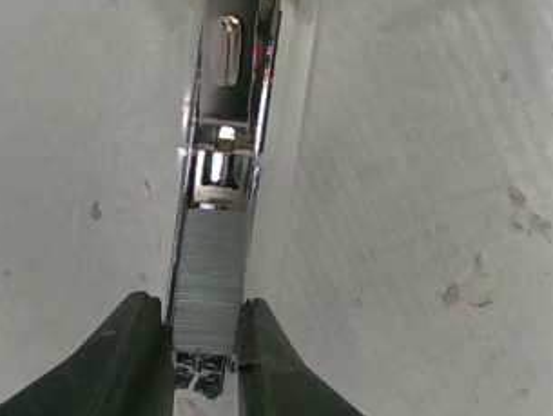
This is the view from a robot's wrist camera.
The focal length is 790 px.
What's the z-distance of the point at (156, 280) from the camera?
201 millimetres.
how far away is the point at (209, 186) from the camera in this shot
157 millimetres.
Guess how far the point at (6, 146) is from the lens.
199 millimetres.
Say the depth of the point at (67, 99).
196 millimetres.
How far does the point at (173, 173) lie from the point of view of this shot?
196 millimetres.
